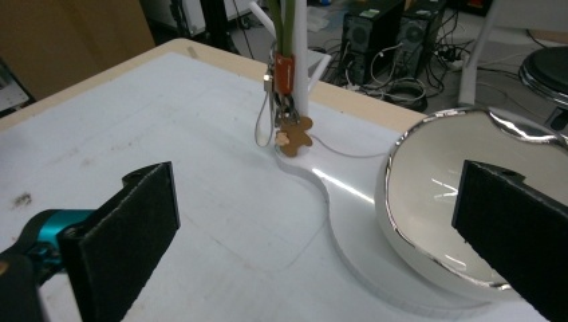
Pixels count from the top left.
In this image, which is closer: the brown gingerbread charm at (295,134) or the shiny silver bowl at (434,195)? the shiny silver bowl
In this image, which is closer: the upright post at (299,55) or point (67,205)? the upright post at (299,55)
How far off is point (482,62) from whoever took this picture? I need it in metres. 1.742 metres
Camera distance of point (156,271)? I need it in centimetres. 25.5 centimetres
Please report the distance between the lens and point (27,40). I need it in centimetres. 140.5 centimetres
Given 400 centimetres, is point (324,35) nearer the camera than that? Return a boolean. true
